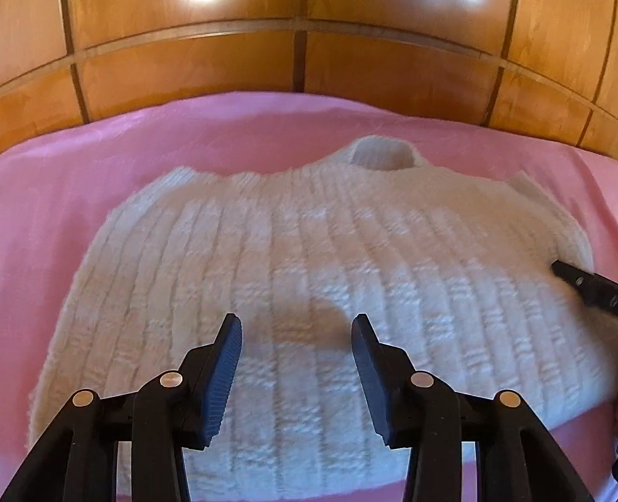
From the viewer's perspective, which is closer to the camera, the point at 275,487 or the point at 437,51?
the point at 275,487

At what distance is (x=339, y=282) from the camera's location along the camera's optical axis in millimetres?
152

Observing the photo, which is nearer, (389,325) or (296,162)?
(389,325)

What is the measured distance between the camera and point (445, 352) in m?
0.130

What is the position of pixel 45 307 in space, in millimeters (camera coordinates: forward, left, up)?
(179, 217, -49)

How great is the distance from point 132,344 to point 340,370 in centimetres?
10.2

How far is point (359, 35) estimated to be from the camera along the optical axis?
391 millimetres

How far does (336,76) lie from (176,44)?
269 millimetres

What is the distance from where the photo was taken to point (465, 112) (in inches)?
19.65

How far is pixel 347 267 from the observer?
15.9 cm

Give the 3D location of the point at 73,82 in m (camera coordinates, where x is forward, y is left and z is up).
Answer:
(0.364, 0.423, 0.304)

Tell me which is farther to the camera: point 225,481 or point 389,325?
point 389,325

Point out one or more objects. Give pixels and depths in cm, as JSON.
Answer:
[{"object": "wooden wardrobe", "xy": [298, 16], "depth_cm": 36.3}]

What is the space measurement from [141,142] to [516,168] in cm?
54.6

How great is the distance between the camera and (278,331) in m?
0.135

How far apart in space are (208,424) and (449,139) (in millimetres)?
467

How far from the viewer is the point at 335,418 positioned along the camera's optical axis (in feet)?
0.361

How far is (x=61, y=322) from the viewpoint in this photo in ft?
0.422
